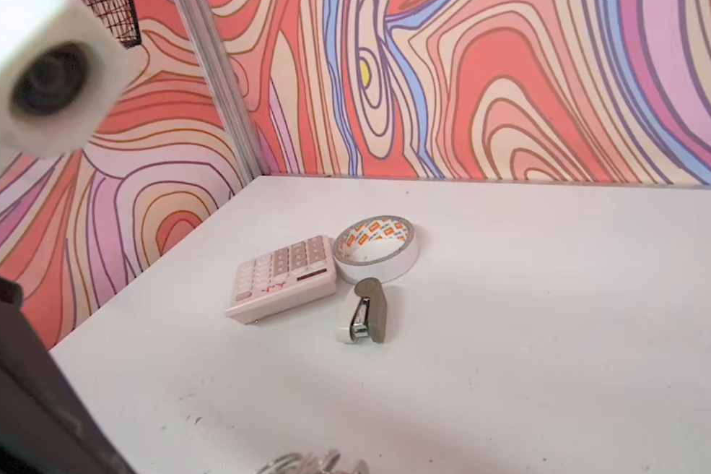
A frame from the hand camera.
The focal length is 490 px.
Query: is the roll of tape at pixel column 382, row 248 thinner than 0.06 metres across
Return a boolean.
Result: False
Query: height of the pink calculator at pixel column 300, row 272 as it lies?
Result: About 0.038 metres
